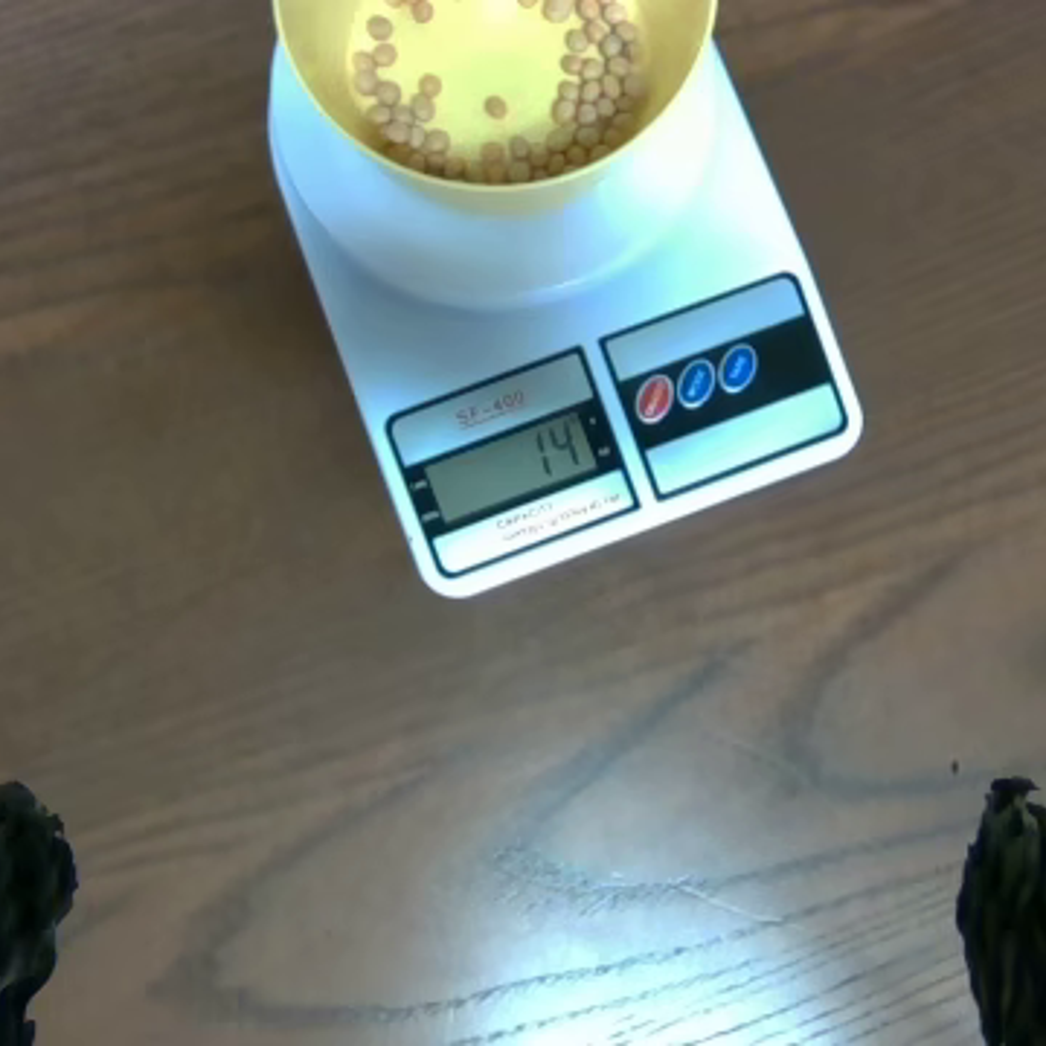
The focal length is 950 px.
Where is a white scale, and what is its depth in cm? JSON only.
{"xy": [591, 350], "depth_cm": 30.3}
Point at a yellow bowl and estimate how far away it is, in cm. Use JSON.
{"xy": [489, 45], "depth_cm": 29.2}
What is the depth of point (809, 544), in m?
0.32
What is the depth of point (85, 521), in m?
0.32
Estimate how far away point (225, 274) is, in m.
0.33
